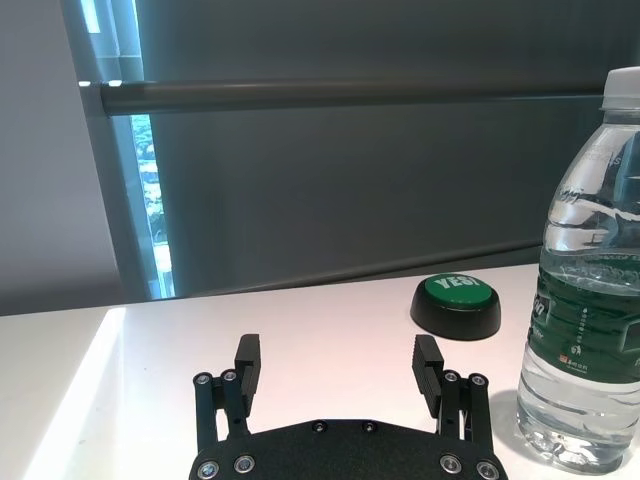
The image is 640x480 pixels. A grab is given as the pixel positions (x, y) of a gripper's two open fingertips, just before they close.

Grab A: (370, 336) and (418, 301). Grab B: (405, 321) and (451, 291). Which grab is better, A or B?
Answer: B

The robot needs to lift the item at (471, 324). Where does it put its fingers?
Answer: [[408, 300], [481, 339]]

